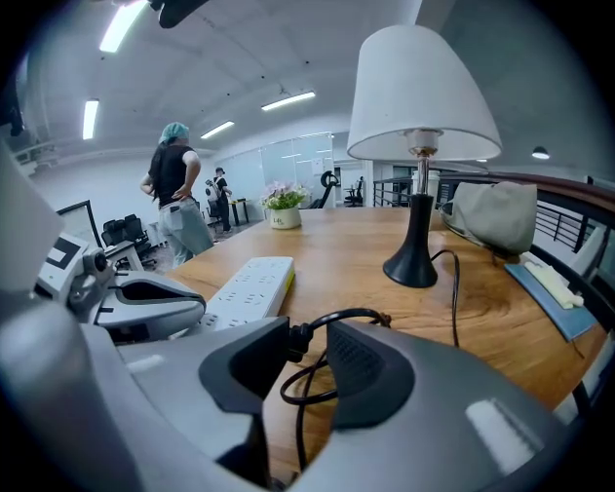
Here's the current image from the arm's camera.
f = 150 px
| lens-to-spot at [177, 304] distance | 11 centimetres. |
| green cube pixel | No green cube in this image. |
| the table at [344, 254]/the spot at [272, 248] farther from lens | The spot at [272, 248]. |
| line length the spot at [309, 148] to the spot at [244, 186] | 238 centimetres. |
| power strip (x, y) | [249, 287] |
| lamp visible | Yes. |
